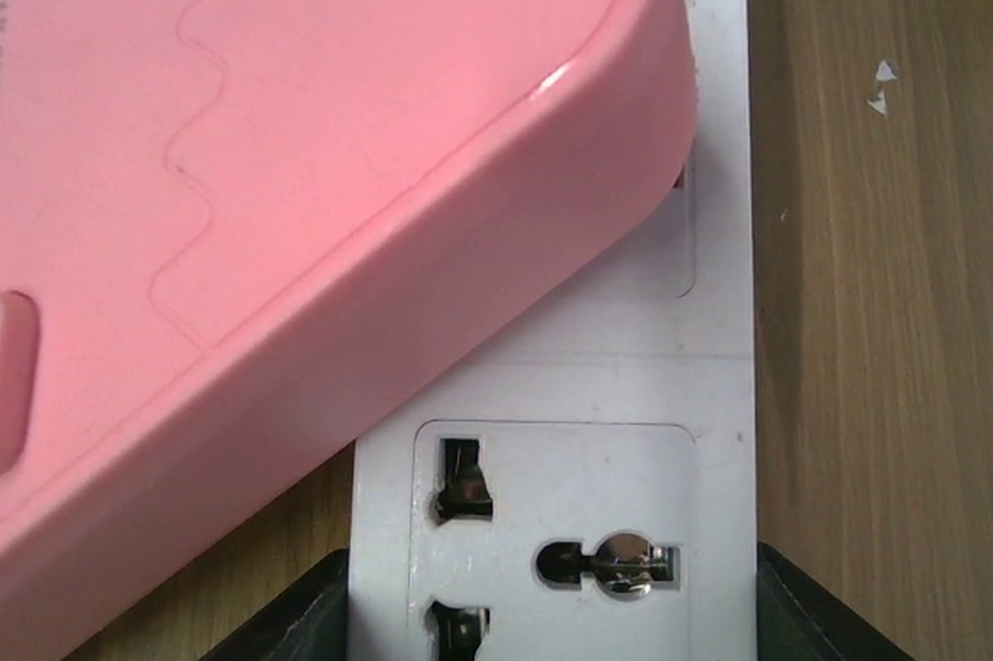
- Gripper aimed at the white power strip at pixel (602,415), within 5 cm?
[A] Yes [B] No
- A
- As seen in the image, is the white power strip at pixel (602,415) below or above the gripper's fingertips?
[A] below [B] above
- B
